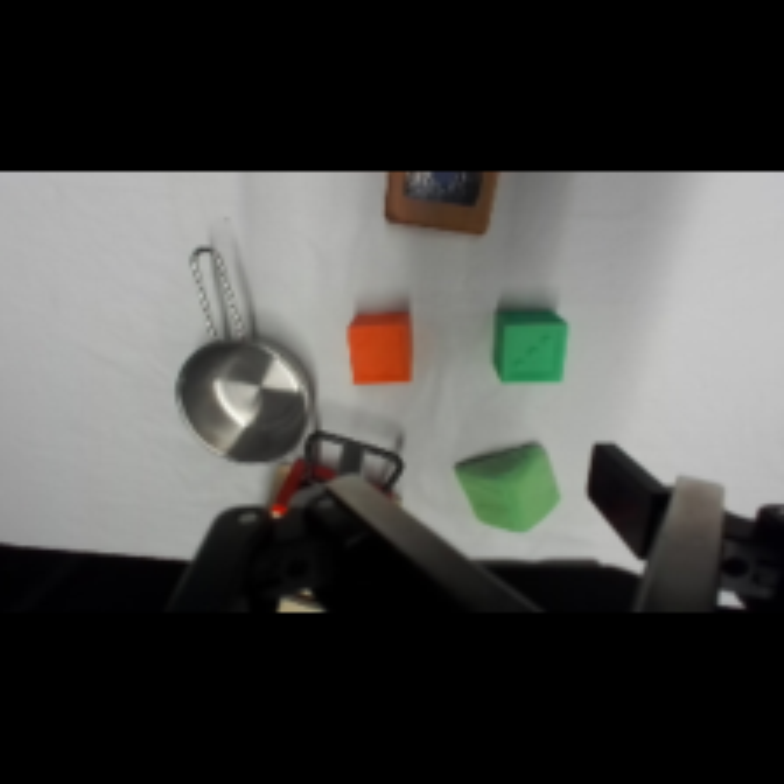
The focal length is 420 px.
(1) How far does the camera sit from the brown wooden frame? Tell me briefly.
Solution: 367 millimetres from the camera.
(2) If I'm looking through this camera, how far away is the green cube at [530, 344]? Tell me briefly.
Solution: Roughly 377 millimetres.
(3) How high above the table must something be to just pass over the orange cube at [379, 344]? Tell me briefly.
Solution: It reaches 49 millimetres.
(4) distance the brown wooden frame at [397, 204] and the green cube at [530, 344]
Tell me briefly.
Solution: Roughly 169 millimetres in a straight line.
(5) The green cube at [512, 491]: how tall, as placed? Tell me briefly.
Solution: Its top is 45 millimetres up.
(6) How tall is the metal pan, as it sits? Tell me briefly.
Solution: I'd say 37 millimetres.
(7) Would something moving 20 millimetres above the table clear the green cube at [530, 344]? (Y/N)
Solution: N.
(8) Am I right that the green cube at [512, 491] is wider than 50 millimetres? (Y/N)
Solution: Y.
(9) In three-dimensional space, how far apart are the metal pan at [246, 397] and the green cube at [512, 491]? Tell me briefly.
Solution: My estimate is 306 millimetres.
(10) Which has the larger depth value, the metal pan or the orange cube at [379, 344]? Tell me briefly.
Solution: The metal pan is deeper.
